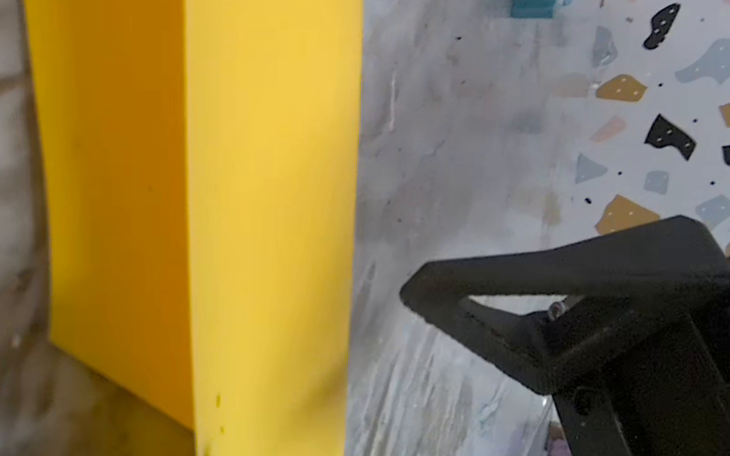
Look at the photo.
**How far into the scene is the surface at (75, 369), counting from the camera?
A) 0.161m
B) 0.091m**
B

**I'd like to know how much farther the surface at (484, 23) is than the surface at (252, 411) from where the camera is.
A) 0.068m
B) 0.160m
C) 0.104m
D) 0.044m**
B

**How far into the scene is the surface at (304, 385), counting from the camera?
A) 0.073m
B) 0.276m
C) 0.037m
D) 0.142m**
D

